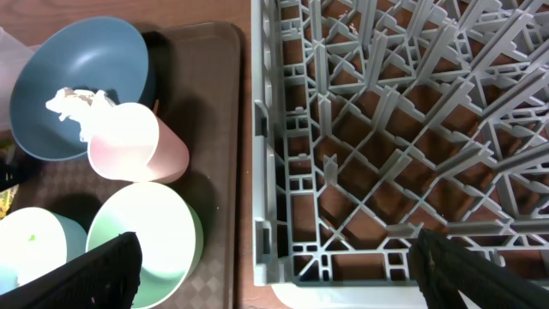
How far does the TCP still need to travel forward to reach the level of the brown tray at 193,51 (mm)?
335 mm.
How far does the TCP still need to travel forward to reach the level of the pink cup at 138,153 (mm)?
197 mm.
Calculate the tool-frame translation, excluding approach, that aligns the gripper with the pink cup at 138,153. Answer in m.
0.144 m to the left / 0.052 m down.
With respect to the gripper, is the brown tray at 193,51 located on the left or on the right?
Left.
